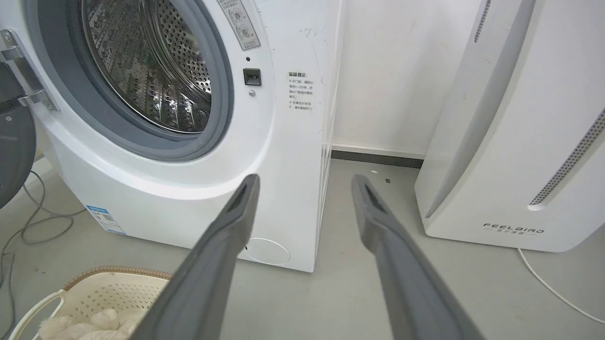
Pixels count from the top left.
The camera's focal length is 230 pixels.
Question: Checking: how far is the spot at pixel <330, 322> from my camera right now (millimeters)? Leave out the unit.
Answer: 506

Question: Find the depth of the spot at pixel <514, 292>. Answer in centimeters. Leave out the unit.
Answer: 54.7

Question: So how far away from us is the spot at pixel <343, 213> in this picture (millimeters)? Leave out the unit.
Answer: 754

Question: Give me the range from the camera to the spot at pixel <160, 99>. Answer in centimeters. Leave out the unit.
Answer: 68.5

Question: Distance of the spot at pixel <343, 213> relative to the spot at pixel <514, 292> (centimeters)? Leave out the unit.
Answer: 46.7

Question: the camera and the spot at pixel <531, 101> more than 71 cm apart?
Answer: No.

